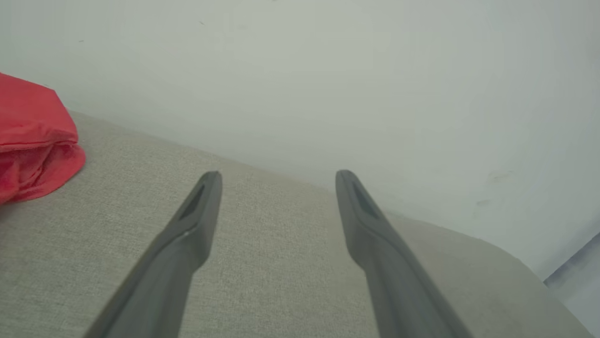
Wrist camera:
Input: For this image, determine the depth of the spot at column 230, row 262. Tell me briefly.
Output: 281mm, roughly.
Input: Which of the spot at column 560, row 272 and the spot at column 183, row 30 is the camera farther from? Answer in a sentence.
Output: The spot at column 560, row 272 is the more distant one.
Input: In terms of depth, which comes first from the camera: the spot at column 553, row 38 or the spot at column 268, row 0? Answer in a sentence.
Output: That would be the spot at column 268, row 0.
